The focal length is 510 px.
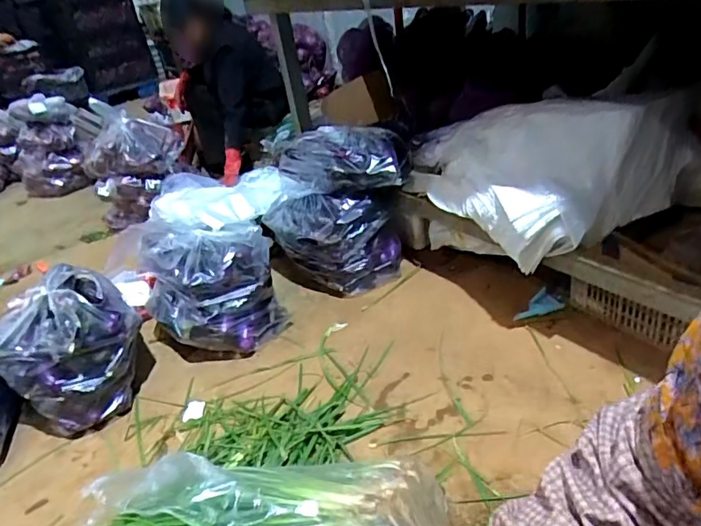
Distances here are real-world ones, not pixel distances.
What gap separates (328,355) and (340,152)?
1.783 ft

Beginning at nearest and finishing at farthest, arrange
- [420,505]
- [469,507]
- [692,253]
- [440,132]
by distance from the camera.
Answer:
[420,505], [469,507], [692,253], [440,132]

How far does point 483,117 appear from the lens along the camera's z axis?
1328 mm

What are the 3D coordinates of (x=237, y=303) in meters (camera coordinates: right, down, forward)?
(-0.283, 0.102, 1.292)

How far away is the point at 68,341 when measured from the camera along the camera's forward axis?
112.4cm

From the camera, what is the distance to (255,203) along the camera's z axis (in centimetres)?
158.9

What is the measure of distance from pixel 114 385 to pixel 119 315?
0.161 meters

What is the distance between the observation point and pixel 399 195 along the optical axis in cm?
143.9

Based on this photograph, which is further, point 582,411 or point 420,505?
point 582,411

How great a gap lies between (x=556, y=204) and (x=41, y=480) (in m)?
1.212

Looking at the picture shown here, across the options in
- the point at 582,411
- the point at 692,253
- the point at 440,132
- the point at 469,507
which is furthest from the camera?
the point at 440,132

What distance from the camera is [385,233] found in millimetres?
1467

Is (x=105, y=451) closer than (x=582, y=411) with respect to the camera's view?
No

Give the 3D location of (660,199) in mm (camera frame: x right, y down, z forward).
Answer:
(690, -141, 1103)

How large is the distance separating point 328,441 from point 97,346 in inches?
22.39

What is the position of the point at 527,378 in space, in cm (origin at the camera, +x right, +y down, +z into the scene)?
(39.2, 25.6, 111.0)

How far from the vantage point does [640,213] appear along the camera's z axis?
109.0 cm

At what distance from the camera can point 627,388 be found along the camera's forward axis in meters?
1.034

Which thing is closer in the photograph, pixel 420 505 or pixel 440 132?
pixel 420 505

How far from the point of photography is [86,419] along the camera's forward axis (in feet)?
3.850

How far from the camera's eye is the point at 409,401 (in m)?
1.108

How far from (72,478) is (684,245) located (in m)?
1.432

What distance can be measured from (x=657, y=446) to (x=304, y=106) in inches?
66.95
